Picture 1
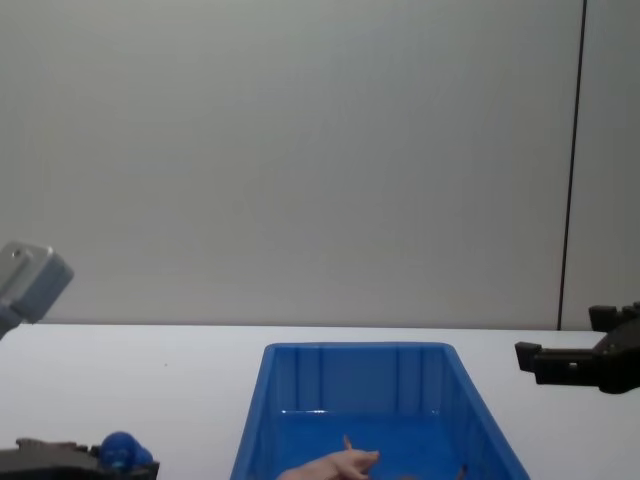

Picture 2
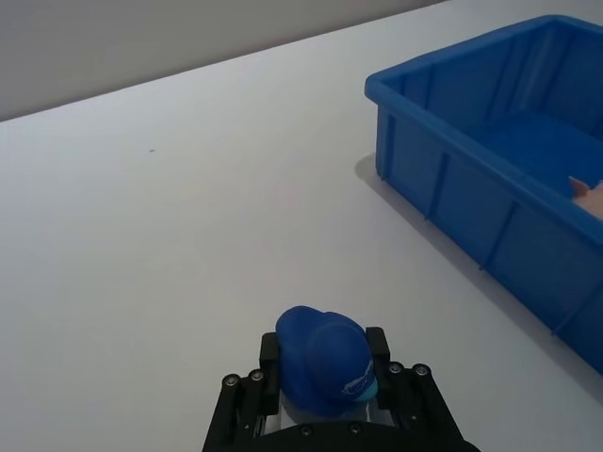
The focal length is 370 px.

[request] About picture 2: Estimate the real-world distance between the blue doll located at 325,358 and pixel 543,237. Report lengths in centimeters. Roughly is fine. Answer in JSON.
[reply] {"value_cm": 12}
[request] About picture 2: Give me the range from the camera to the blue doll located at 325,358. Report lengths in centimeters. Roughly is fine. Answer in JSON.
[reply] {"value_cm": 14}
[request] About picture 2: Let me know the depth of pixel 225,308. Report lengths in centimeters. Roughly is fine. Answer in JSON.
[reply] {"value_cm": 21}
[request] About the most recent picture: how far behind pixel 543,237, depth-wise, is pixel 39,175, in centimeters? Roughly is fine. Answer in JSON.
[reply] {"value_cm": 11}
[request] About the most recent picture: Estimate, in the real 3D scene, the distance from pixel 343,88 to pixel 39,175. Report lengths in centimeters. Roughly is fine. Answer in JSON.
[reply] {"value_cm": 27}
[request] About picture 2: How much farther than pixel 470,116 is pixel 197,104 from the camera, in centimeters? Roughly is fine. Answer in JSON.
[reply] {"value_cm": 5}
